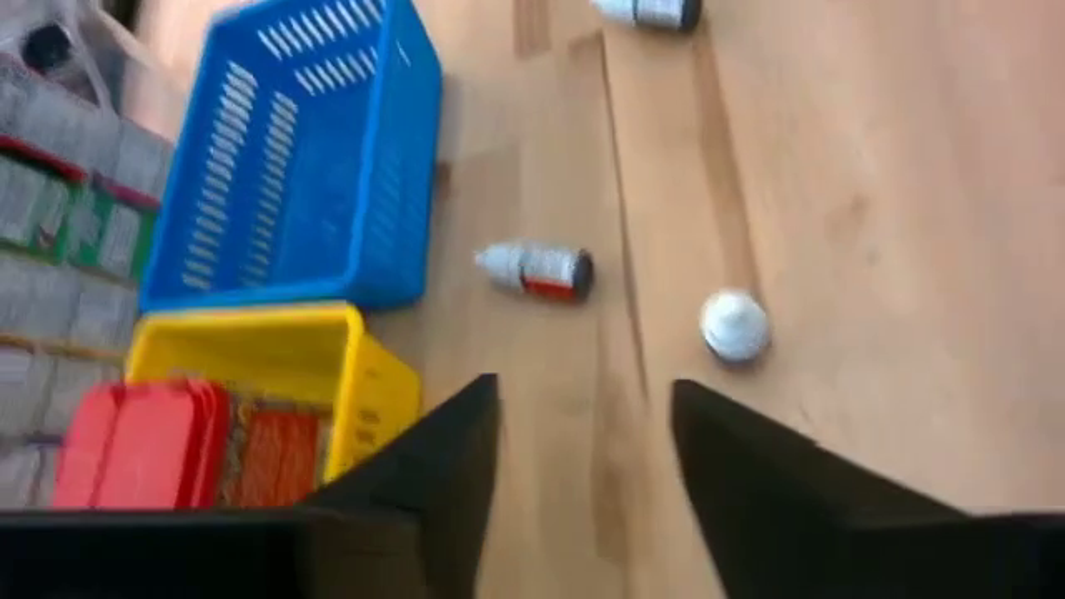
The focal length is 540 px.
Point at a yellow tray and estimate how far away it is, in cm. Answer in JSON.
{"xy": [370, 381], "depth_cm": 18.5}
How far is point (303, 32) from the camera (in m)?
0.256
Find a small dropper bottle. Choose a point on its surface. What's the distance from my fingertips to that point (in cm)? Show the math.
Where the fingertips would meet: at (587, 399), depth ≈ 11.0 cm
Small dropper bottle: at (536, 272), depth ≈ 19.9 cm
Ahead = object depth − fingertip depth = 19.9 − 11.0 = 8.9 cm
Right of the fingertips ≈ -1.0 cm
Down from the fingertips ≈ -3.1 cm
Straight-line distance = √(ahead² + right² + down²) = √(8.9² + (-1.0)² + (-3.1)²) = 9.5 cm
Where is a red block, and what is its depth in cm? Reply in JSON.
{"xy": [143, 445], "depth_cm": 15.5}
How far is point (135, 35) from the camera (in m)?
0.406
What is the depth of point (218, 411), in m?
0.159
